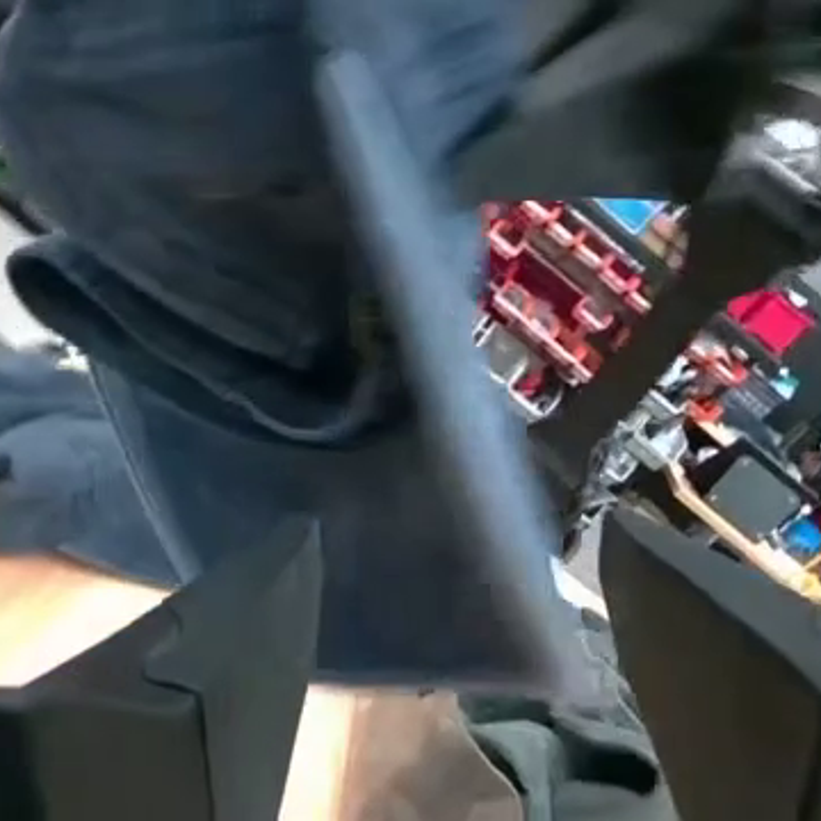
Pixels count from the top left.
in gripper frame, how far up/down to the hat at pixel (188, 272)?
2.7 cm up
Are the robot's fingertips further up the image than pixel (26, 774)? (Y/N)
Y
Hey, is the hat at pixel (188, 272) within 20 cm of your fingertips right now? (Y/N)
Y
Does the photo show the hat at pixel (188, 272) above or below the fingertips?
above
